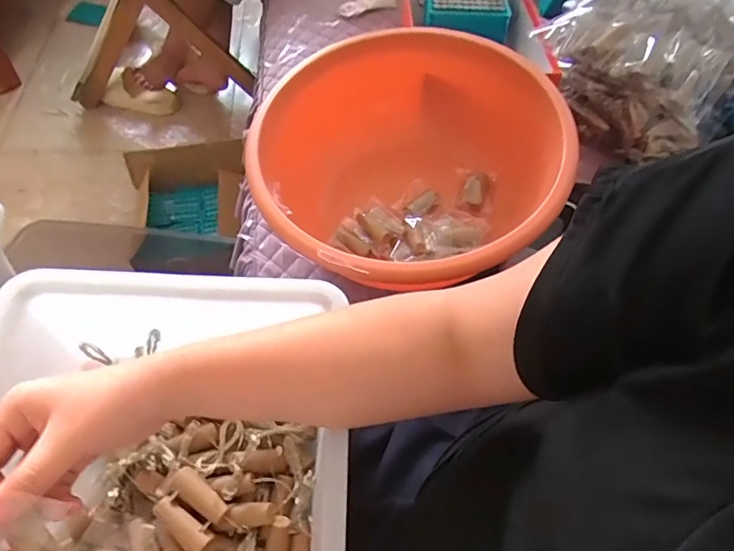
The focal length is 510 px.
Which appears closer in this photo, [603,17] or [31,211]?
[603,17]

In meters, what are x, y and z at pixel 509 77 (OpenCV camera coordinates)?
(0.175, -0.242, 0.632)

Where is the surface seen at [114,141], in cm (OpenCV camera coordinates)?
(-66.7, -35.2, 135.7)

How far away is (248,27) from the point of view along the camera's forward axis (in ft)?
5.298

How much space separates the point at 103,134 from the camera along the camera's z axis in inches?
54.01

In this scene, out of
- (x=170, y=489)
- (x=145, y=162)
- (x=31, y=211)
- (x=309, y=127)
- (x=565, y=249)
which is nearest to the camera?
(x=565, y=249)

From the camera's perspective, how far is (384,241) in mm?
636

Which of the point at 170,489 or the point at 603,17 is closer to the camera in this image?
the point at 170,489

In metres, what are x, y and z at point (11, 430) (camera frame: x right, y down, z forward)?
(-0.212, 0.093, 0.301)

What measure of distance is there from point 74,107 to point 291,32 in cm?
81.5

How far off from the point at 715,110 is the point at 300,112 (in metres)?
0.570

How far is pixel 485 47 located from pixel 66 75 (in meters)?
1.302

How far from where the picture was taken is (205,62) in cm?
136.5

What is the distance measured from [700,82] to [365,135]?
0.468 meters

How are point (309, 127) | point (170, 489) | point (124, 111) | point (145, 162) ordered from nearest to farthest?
1. point (170, 489)
2. point (309, 127)
3. point (145, 162)
4. point (124, 111)

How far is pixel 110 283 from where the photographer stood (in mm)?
428

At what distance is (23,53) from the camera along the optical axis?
150.1cm

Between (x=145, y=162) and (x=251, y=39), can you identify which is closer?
(x=145, y=162)

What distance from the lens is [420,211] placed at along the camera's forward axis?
684 millimetres

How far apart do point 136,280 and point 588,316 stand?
1.165 ft

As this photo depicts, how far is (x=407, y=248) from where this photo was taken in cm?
64.1

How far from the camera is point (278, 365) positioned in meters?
0.343

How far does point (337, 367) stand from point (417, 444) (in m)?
0.149
